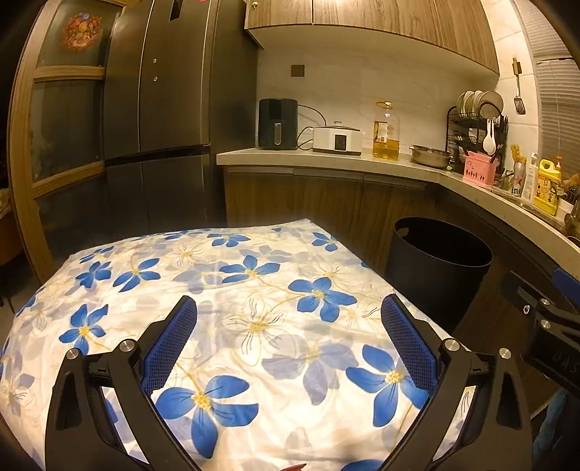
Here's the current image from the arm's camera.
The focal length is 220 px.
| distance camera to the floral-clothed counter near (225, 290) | 32.4 cm. |
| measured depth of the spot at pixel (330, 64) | 111.3 cm. |
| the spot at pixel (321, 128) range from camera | 105.6 cm. |
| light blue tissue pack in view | False. |
